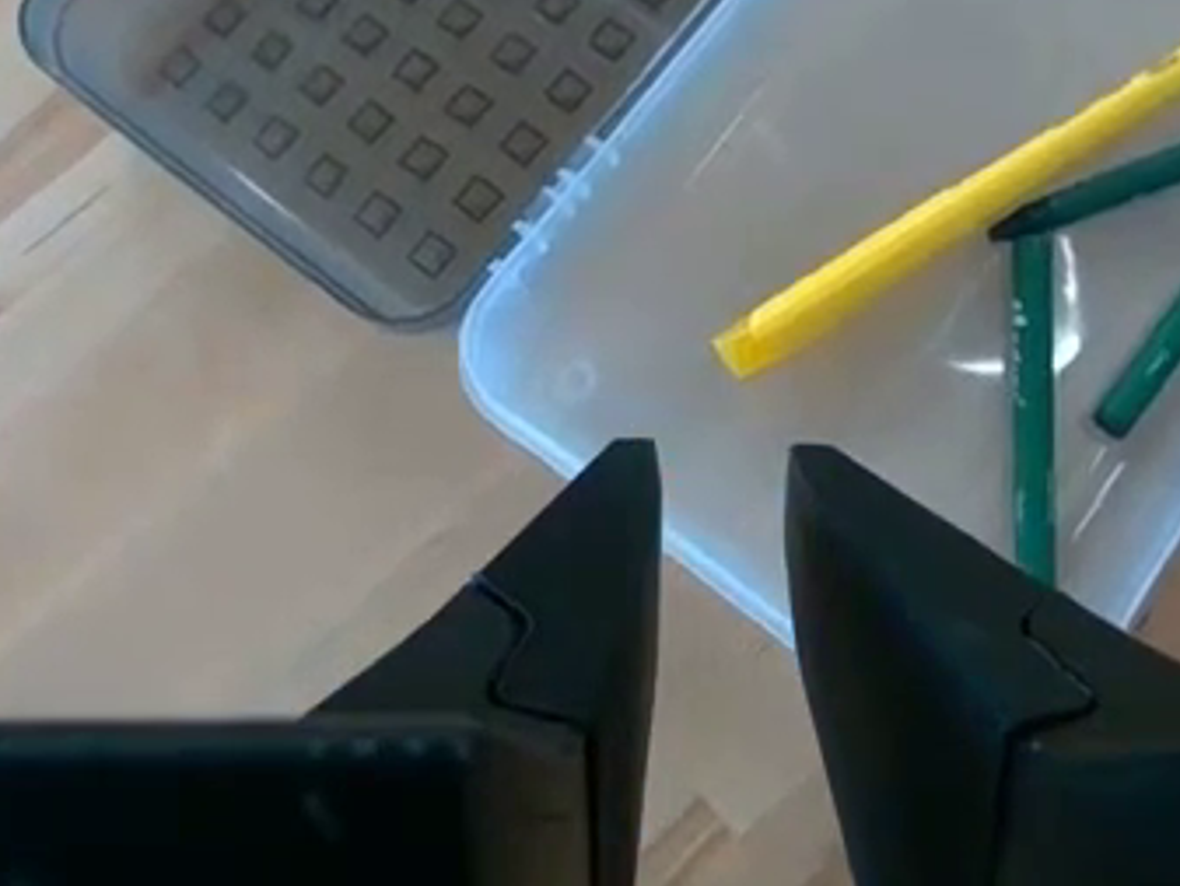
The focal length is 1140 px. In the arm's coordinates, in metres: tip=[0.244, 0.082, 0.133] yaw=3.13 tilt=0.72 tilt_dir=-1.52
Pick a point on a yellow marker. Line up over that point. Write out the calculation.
Yellow marker: at (810, 309)
Going straight down, the gripper lands at: (724, 633)
Gap right in the picture: about 0.020 m
Gap up in the picture: about 0.065 m
Picture right, in the arm's axes = (cos(yaw), sin(yaw)) = (cos(3.13), sin(3.13)) = (-1.000, 0.012)
Picture up, in the arm's axes = (-sin(yaw), cos(yaw)) = (-0.012, -1.000)
Move = gap right * picture right + gap up * picture up = 0.020 * (-1.000, 0.012) + 0.065 * (-0.012, -1.000) = (-0.021, -0.065) m
Target = tip + move = (0.244, 0.082) + (-0.021, -0.065) = (0.223, 0.017) m
Length of the move = sqrt((-0.021)^2 + (-0.065)^2) = 0.068 m
Already lined up (within 0.02 m)? 0.068 >= 0.02, so no
